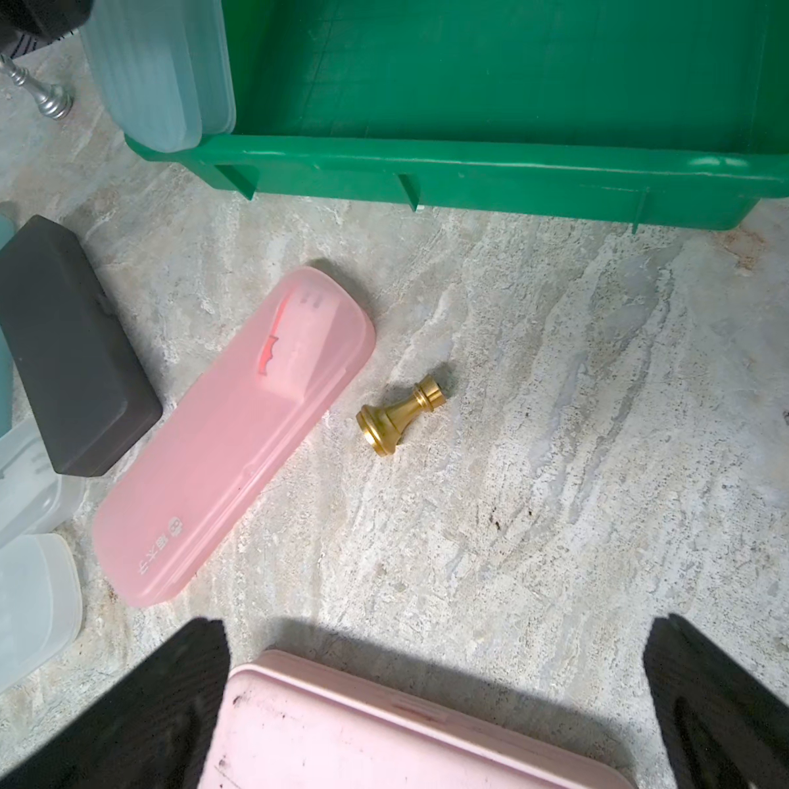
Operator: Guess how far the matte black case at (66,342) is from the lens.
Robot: 11.7 in
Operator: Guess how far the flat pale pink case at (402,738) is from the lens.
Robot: 7.6 in
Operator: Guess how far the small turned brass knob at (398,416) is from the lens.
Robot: 9.1 in
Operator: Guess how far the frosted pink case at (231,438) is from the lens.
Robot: 10.1 in
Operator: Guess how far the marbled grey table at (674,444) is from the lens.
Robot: 8.3 in
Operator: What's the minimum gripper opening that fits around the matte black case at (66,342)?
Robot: 3.0 in
